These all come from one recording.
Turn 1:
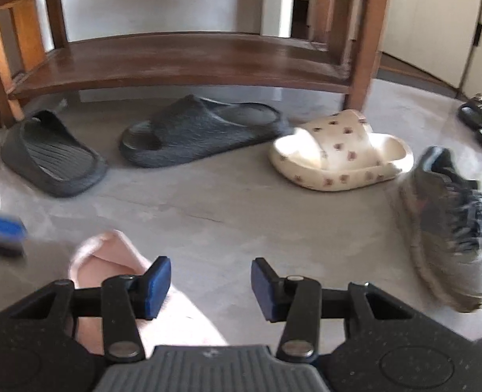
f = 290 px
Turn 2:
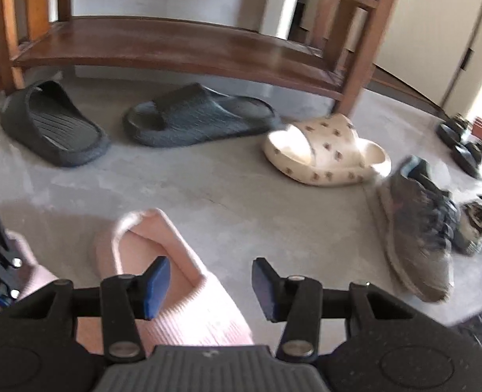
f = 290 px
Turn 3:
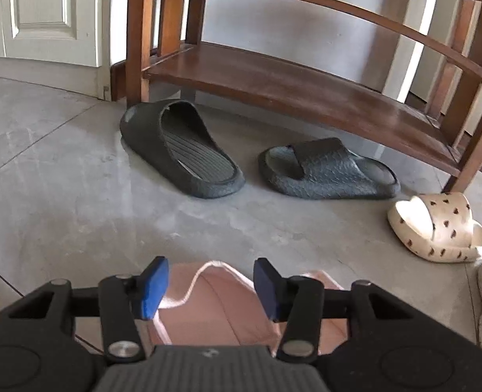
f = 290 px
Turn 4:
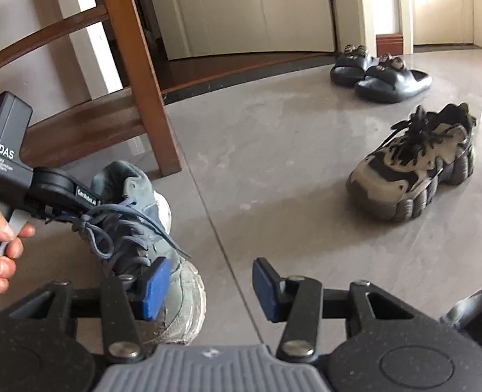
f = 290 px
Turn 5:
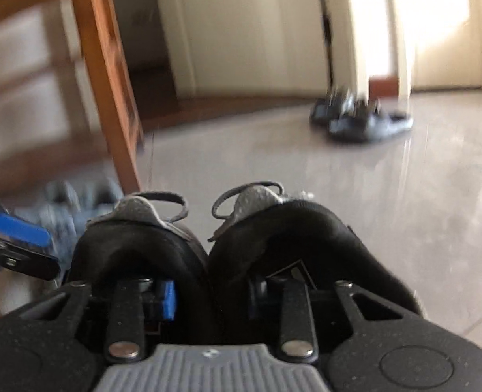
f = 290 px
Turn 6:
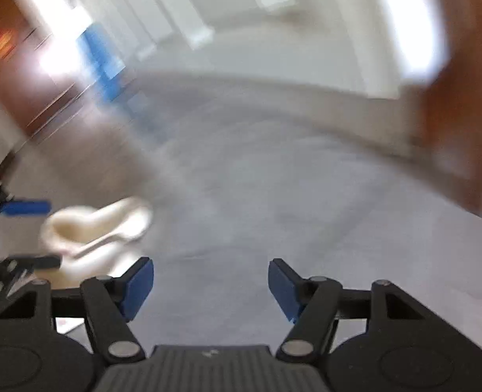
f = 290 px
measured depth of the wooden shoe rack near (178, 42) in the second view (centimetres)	49.3
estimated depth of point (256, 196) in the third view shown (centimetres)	41.7
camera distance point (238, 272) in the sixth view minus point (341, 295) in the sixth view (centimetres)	28.9
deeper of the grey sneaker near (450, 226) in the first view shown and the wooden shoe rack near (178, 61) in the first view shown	wooden shoe rack
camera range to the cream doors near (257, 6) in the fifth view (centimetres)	94.5
